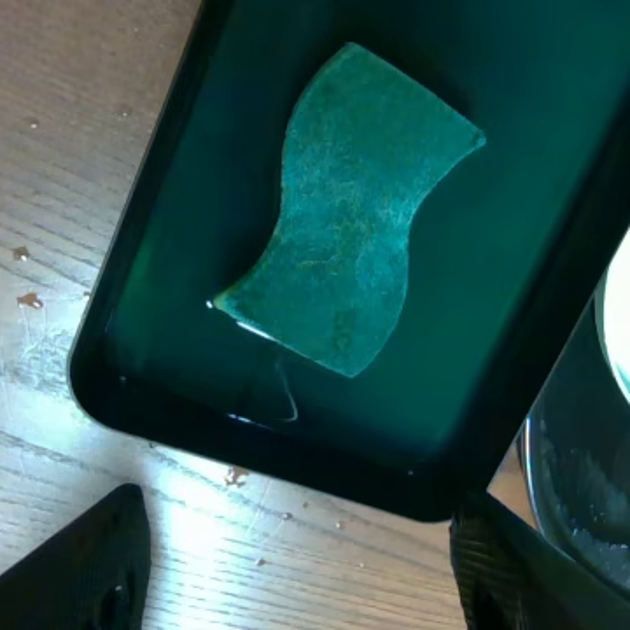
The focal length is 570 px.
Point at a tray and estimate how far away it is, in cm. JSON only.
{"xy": [571, 76], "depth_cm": 25.0}
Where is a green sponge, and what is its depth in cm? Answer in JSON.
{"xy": [377, 139], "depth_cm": 21.8}
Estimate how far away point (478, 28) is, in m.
0.239
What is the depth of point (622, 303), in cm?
28.1
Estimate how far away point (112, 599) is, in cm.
8.1
